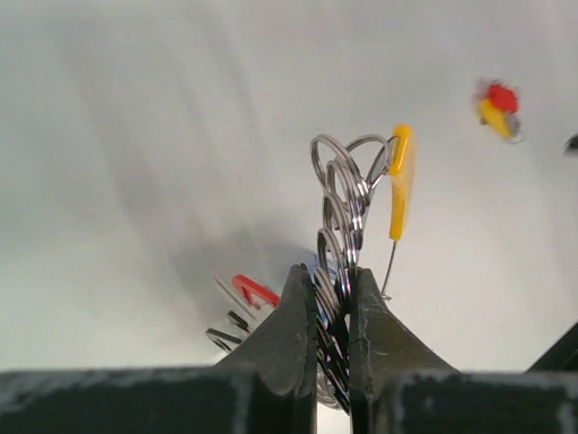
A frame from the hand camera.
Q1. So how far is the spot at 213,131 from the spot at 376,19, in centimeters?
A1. 16.4 cm

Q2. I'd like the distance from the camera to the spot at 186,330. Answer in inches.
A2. 10.4 in

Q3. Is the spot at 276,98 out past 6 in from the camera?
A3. yes

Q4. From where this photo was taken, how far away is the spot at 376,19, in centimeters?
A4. 36.1 cm

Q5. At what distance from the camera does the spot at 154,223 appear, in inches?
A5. 10.4 in

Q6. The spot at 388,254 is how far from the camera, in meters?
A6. 0.338 m

